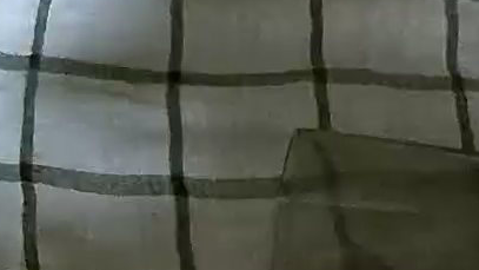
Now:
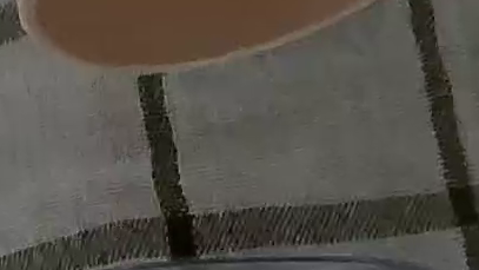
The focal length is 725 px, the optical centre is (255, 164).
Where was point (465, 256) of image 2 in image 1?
out of view
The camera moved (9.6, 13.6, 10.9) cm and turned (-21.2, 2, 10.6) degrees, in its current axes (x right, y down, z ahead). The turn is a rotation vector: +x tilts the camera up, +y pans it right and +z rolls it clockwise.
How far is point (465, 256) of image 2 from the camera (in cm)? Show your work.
Same point in image 1: out of view, so can't triangulate
Depth by eye ≈ 14.8 cm
